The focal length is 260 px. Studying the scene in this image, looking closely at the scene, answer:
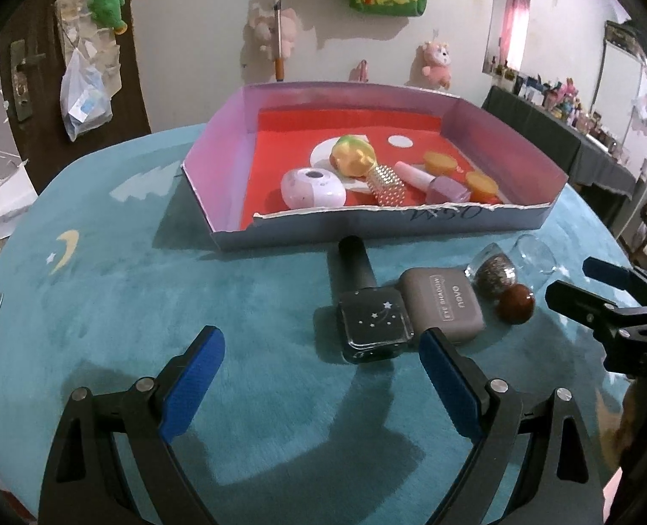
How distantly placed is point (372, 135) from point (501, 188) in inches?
6.90

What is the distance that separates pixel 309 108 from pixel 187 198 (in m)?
0.193

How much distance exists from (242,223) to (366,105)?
0.241 meters

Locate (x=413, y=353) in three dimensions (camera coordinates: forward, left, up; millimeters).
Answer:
(132, -49, -50)

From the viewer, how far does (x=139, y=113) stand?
871 millimetres

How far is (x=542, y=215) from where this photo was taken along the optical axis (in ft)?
0.599

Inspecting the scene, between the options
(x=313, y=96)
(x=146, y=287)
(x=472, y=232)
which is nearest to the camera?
(x=146, y=287)

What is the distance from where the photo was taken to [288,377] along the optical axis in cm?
12.2

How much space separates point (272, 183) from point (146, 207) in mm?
127

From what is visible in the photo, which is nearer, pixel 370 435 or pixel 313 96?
pixel 370 435

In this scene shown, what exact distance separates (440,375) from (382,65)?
4.326ft

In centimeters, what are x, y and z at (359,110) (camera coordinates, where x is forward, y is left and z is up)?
(29.8, -4.7, 19.6)

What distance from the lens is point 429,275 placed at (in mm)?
144

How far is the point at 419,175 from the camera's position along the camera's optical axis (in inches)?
8.72

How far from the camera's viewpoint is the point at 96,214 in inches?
7.99

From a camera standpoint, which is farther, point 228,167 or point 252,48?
point 252,48

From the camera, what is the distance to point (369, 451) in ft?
0.322

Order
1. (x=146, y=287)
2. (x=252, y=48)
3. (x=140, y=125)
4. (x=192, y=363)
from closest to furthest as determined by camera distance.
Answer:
1. (x=192, y=363)
2. (x=146, y=287)
3. (x=252, y=48)
4. (x=140, y=125)

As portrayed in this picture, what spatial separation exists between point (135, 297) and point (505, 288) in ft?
0.800

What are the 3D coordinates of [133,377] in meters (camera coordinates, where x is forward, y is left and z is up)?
(0.110, 0.108, -0.066)

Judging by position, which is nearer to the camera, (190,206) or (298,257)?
(298,257)

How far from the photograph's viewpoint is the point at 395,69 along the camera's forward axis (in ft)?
3.192

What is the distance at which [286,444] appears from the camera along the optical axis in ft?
0.327
